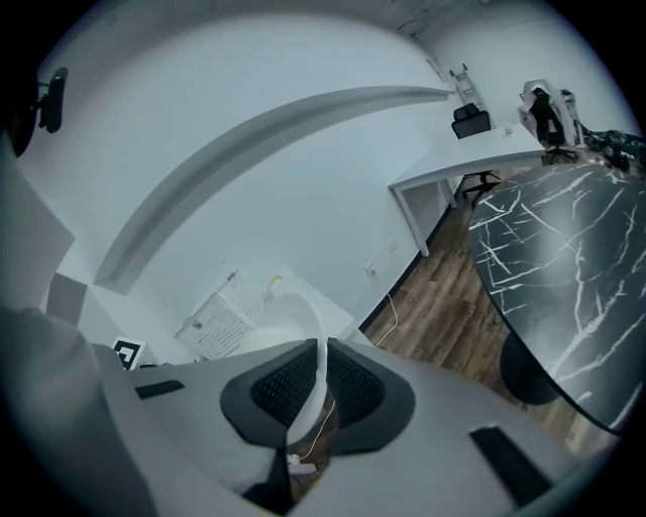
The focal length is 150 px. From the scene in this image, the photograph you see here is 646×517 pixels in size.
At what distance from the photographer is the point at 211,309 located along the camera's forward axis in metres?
0.426

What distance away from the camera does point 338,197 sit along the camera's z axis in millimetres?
872

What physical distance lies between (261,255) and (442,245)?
4.775 ft

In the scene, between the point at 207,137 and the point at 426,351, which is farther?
the point at 426,351

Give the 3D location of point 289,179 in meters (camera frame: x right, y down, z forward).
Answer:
(-0.187, -0.439, 0.745)

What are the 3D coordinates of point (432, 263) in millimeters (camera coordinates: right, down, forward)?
(911, 18, 1116)

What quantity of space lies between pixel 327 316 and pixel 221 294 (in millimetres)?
349

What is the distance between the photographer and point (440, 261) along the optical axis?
3.516 ft

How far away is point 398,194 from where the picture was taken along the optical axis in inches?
40.07

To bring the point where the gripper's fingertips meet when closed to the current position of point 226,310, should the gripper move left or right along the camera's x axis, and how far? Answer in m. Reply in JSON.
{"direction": "left", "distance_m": 0.318}

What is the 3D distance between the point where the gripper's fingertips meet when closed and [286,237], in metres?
0.726

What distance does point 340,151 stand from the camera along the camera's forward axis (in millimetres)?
837

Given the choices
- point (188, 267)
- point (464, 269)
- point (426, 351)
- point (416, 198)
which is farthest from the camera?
point (416, 198)

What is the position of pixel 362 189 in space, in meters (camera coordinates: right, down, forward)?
(0.257, -0.475, 0.932)

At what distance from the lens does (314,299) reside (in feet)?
1.508

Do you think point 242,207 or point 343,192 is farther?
point 343,192

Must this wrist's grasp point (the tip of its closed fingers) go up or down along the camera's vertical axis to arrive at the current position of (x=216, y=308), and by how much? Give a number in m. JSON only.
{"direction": "down", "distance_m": 0.105}

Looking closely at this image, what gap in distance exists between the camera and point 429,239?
50.30 inches

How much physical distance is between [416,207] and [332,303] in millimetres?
1245

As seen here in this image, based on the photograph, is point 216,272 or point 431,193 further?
point 431,193

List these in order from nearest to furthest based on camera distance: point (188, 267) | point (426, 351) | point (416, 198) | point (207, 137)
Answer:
point (207, 137)
point (188, 267)
point (426, 351)
point (416, 198)

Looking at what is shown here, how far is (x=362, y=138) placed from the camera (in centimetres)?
88.5

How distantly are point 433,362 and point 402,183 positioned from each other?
1.129m

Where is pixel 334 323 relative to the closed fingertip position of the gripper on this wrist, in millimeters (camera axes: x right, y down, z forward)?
(31, 89, 221)

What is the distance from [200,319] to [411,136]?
1986 mm

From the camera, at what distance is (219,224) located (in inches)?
25.34

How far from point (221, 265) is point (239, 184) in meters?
0.414
